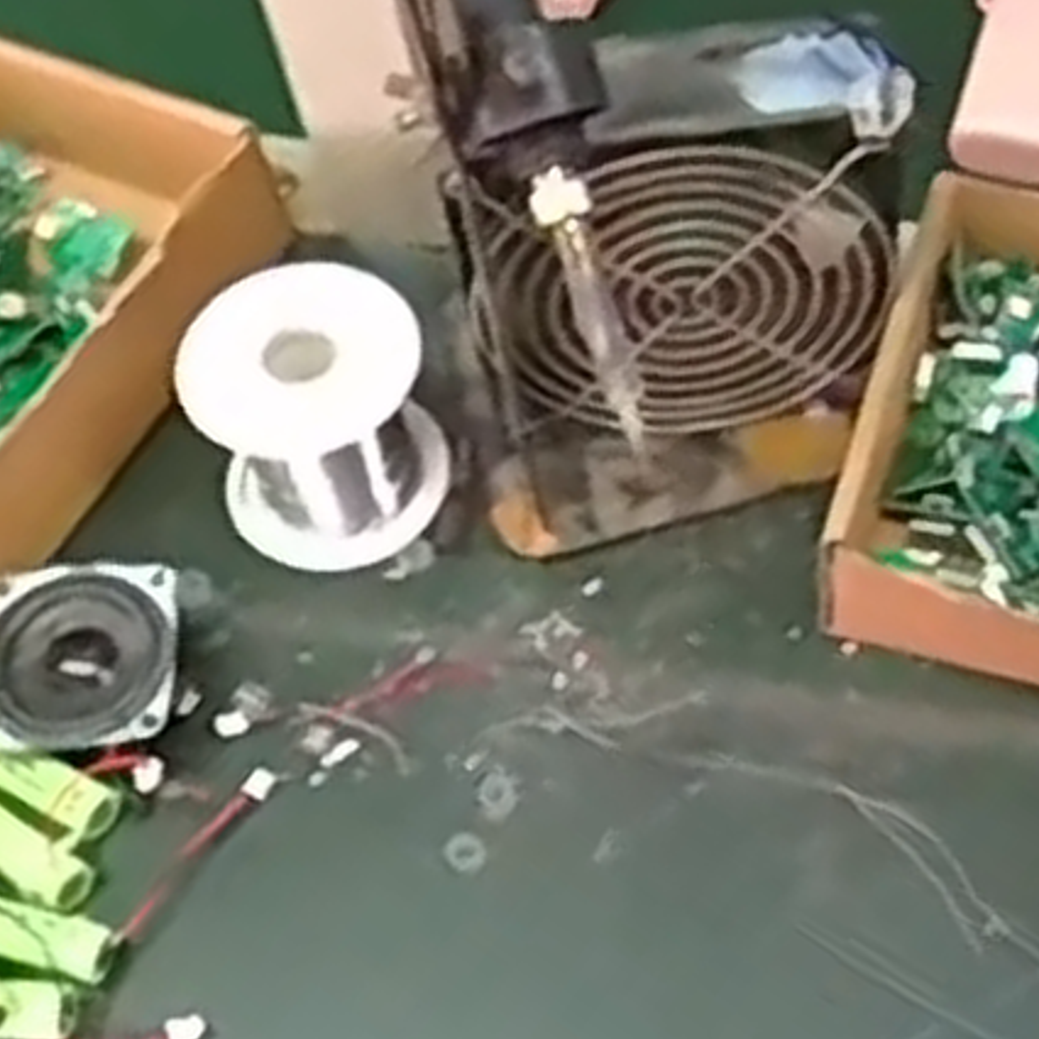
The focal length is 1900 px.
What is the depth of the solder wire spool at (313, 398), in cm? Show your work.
Edges: (313, 260), (313, 573)
Real size ≈ 9.1 cm
Apparent size = 573 - 260 = 313 px
Distance from the camera = focal length * real size / apparent size = 1900 * 9.1 / 313 = 55.2 cm
